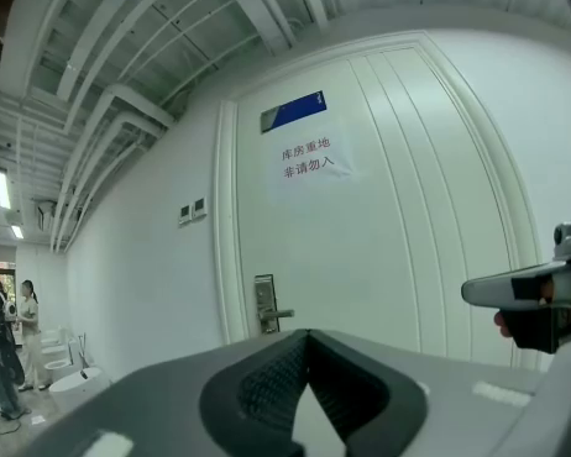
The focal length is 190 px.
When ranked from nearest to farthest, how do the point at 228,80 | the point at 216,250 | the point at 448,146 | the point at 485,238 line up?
the point at 485,238, the point at 448,146, the point at 216,250, the point at 228,80

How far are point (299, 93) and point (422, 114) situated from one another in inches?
19.43

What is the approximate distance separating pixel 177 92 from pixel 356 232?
4.897 feet

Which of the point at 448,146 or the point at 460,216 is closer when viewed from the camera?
the point at 460,216

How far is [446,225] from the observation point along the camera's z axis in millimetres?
406

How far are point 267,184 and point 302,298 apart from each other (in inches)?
16.47

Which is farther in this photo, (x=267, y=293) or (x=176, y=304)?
(x=176, y=304)

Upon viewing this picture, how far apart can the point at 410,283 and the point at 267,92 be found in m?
0.983

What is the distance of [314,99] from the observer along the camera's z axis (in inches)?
26.41

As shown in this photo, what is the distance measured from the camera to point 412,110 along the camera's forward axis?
496 millimetres

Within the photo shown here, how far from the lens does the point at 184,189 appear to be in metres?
0.927

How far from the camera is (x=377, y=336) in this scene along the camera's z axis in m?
0.436

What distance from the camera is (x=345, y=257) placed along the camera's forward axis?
51.9 centimetres

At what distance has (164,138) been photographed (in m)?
1.194

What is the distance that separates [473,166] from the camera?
0.386 meters

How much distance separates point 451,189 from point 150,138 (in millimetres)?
1827

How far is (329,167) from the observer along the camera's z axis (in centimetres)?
59.2

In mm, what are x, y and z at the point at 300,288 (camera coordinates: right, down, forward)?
(46, 187, 562)

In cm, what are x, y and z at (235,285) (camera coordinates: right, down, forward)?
(-18.9, 21.1, 67.1)

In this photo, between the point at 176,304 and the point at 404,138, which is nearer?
the point at 404,138

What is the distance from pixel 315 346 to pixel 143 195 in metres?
1.501

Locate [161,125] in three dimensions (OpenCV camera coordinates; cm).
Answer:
(-92.2, -76.0, 118.7)

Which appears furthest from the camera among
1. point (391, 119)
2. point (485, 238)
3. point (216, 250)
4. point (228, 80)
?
point (228, 80)
